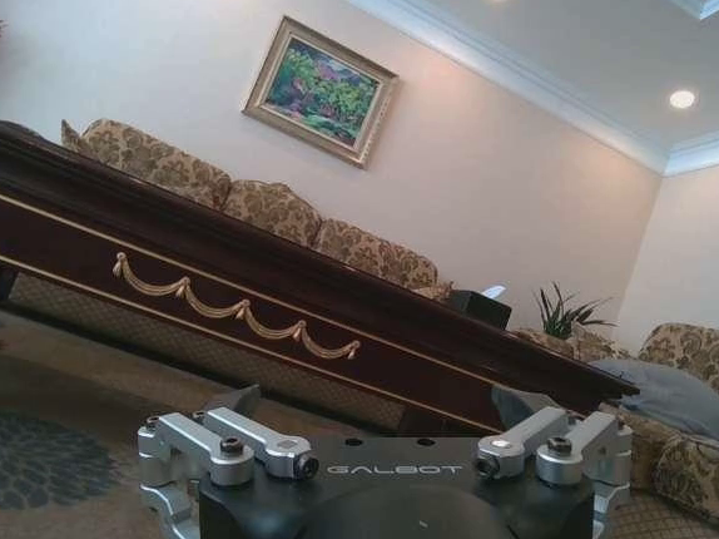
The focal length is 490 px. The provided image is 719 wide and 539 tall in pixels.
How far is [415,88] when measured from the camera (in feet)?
10.588

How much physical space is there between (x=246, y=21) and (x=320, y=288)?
2.619 meters

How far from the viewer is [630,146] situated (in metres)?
3.683

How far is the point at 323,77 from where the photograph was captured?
3.056 m

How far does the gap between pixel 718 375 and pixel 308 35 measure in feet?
9.076

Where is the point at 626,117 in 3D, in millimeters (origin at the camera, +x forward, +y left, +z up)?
(3599, -1949, 1110)

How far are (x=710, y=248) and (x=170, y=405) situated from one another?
3.371 metres

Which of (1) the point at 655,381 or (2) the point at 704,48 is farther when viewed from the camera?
(2) the point at 704,48

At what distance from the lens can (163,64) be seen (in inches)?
110.98

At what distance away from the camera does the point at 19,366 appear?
1.266 metres

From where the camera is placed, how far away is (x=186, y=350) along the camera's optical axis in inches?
75.21

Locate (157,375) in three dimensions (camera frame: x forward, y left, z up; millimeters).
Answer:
(1710, 716, -375)

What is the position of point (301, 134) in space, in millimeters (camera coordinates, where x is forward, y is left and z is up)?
(3022, 358, 825)

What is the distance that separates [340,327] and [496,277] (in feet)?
8.375

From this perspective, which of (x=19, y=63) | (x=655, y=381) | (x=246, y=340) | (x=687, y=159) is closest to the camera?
(x=246, y=340)

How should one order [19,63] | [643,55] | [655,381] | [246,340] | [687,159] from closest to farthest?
[246,340], [655,381], [19,63], [643,55], [687,159]

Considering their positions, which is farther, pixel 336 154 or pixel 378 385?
pixel 336 154

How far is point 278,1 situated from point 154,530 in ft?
9.992

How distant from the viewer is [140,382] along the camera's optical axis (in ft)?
5.068

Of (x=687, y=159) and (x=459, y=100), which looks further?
(x=687, y=159)

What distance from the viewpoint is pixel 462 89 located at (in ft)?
10.888

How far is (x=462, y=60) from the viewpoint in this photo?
3319 millimetres

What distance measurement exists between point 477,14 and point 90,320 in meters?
2.860
